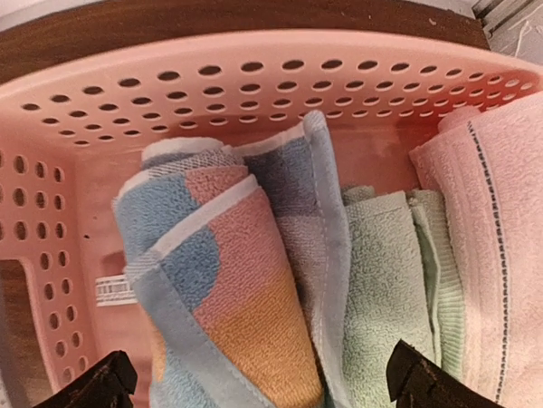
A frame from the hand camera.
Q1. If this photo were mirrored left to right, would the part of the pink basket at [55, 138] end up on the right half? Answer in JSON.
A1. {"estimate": "yes"}

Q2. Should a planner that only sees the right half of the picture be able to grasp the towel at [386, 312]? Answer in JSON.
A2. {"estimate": "yes"}

